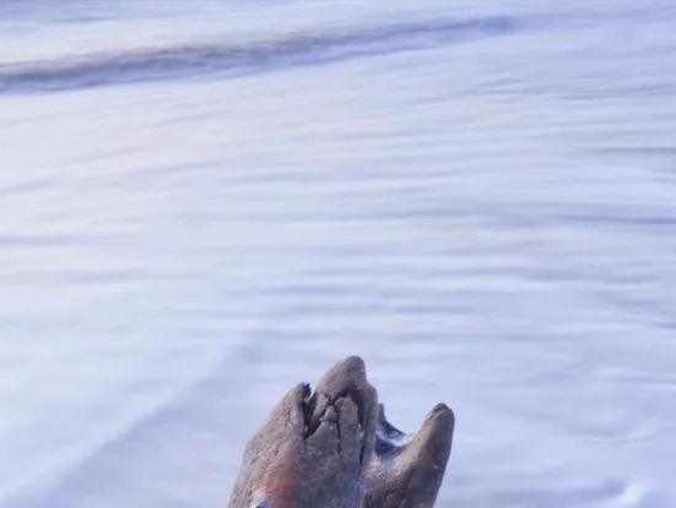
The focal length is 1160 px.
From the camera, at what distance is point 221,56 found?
13553 mm

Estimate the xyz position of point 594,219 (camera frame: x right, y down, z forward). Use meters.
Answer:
(1.22, -0.16, 5.42)

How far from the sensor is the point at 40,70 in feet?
42.2

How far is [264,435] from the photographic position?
2.07 meters

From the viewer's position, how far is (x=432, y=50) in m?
13.5

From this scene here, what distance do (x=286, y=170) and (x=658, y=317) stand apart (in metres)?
3.34

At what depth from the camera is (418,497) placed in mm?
2237

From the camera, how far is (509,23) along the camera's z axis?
52.5 ft

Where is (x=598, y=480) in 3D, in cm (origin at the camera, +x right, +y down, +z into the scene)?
(67, 59, 295)

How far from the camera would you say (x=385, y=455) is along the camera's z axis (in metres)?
2.37

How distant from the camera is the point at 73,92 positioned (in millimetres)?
11496

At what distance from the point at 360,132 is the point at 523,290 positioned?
397cm

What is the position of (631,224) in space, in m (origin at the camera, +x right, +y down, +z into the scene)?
(1.36, -0.14, 5.29)

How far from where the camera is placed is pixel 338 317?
4.34 metres
